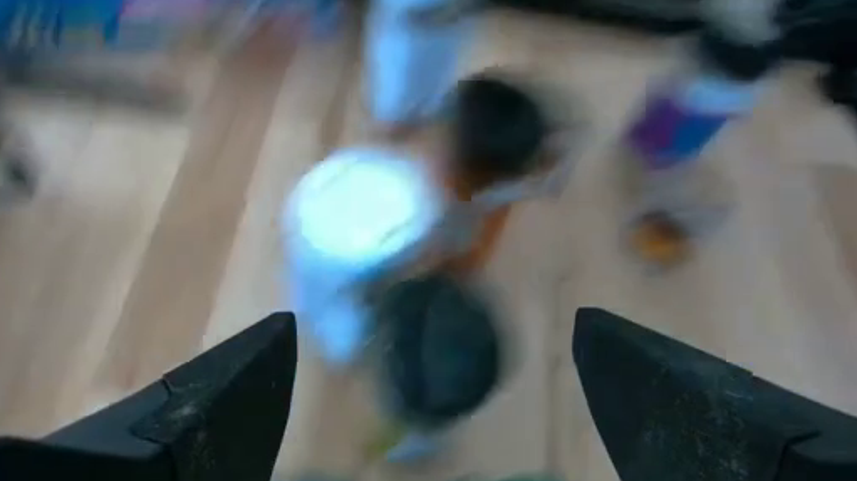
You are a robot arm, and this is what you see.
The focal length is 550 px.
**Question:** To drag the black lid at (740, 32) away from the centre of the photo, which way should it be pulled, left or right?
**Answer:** right

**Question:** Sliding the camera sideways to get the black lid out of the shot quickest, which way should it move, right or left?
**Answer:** left

